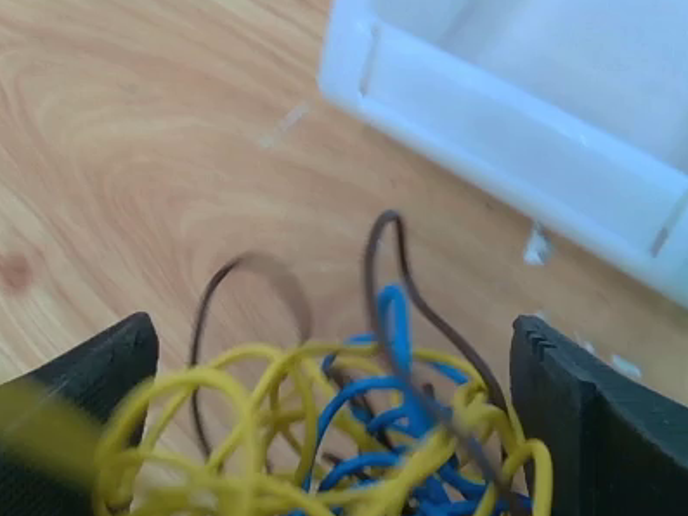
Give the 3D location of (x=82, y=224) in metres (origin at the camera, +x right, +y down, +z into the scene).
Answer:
(-0.090, -0.012, 0.257)

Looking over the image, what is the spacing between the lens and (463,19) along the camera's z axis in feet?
0.81

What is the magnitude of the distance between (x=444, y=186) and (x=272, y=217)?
0.06m

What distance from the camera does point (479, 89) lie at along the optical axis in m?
0.19

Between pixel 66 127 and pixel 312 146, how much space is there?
9.5 cm

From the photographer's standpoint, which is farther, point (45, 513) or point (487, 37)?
point (487, 37)

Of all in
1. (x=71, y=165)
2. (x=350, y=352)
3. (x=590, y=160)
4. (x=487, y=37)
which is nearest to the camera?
(x=590, y=160)

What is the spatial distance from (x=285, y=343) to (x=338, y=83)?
0.08m

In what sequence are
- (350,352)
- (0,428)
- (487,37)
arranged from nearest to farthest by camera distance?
(0,428), (350,352), (487,37)

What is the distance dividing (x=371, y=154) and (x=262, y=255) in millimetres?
48

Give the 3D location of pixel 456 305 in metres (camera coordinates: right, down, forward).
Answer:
(0.033, 0.014, 0.218)

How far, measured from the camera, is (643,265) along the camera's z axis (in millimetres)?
179

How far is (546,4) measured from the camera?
24.2 centimetres

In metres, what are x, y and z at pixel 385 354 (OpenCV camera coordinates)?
(0.012, 0.027, 0.210)

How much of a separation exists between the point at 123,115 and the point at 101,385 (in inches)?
6.72

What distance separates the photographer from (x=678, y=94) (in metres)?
0.22

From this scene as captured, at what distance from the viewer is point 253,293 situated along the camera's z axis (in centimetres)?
23.4

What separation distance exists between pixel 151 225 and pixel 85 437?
145 mm

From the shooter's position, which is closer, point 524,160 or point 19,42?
point 524,160

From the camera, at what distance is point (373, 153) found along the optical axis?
241 mm

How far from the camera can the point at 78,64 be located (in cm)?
28.2

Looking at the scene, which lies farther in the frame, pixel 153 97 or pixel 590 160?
pixel 153 97

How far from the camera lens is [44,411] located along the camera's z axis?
9.9 cm
